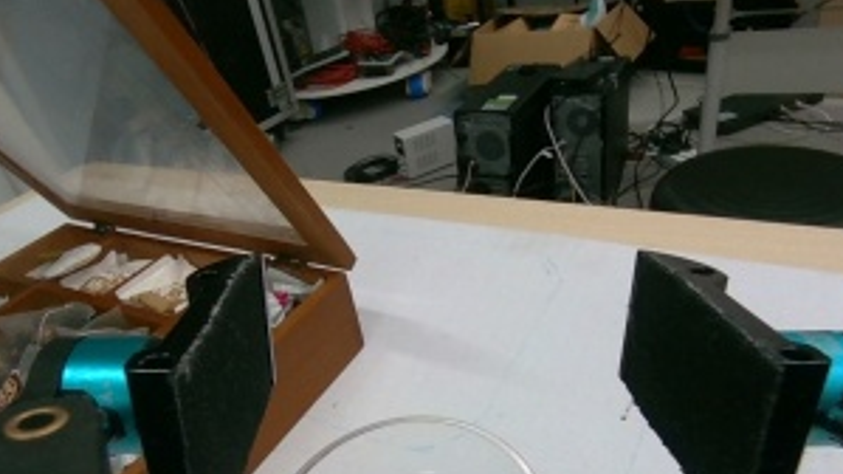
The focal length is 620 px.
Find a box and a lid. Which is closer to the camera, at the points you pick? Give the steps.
Box: at (531, 35), depth ≈ 230.4 cm
Lid: at (69, 77), depth ≈ 27.0 cm
Depths: 27.0 < 230.4
Answer: lid
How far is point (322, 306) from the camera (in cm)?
31.6
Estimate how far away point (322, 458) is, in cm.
17.2
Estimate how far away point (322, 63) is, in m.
2.765
